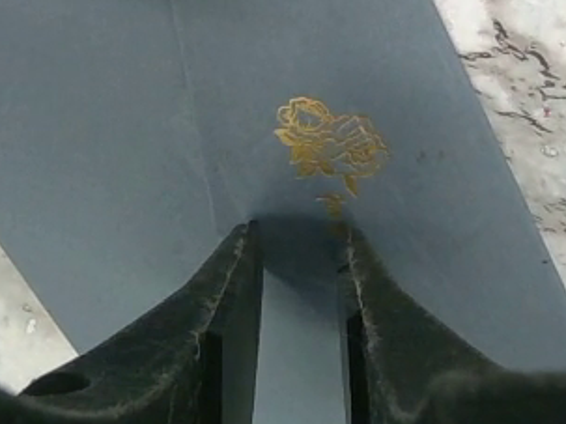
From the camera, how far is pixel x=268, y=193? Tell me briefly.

15.2 cm.

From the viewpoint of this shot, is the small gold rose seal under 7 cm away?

No

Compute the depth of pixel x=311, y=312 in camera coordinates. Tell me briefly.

Pixel x=311, y=312 sits about 16.4 cm away.

